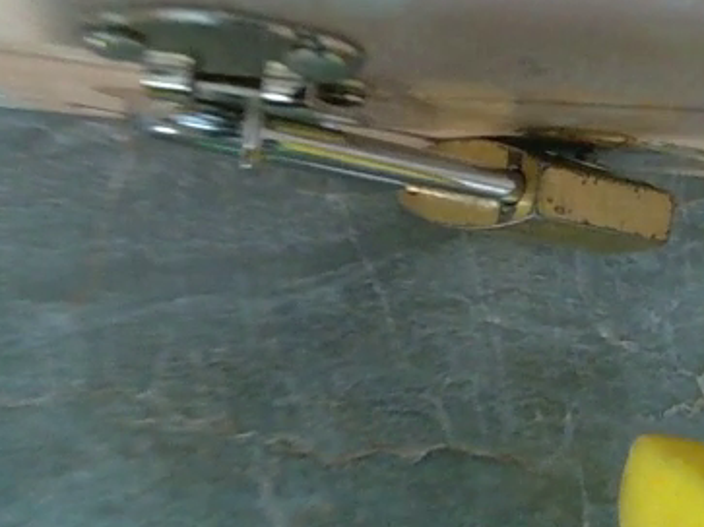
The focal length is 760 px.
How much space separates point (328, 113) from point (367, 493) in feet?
0.245

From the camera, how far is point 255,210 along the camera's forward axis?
134 millimetres

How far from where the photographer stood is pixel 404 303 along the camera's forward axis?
0.438 feet

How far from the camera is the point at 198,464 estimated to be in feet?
0.444

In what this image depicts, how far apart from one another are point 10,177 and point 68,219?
14mm

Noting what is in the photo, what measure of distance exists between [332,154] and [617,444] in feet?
0.256

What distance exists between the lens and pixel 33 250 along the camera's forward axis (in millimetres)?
135

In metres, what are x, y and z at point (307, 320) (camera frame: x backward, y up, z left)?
(-0.134, -0.010, 0.008)

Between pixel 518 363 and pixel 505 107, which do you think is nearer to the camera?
pixel 505 107

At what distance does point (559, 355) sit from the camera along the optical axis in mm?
133

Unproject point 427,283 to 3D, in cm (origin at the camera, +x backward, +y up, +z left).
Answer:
(-13.3, -0.3, -1.3)

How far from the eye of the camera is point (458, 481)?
13.4 cm

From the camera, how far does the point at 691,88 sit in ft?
0.228

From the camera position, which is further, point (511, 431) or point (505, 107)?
point (511, 431)

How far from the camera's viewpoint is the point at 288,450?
0.135 m

